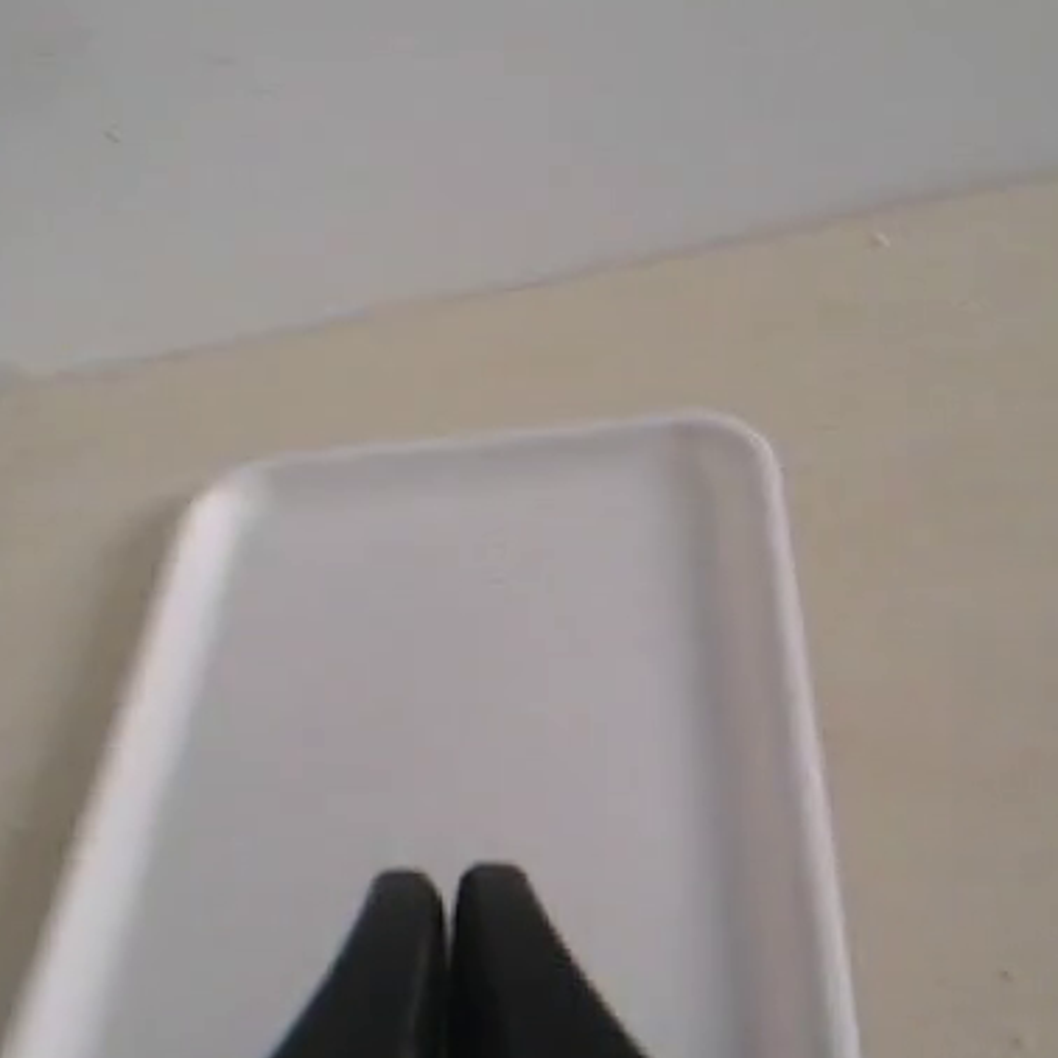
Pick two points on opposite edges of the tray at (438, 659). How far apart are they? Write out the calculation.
True size ≈ 20.2 cm
Edge pixels: (77, 847), (826, 815)
Size in the image = √((826 − 77)² + (847 − 815)²) = 750 px
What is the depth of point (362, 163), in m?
0.501
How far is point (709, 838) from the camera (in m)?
0.350
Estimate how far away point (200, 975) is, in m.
0.352
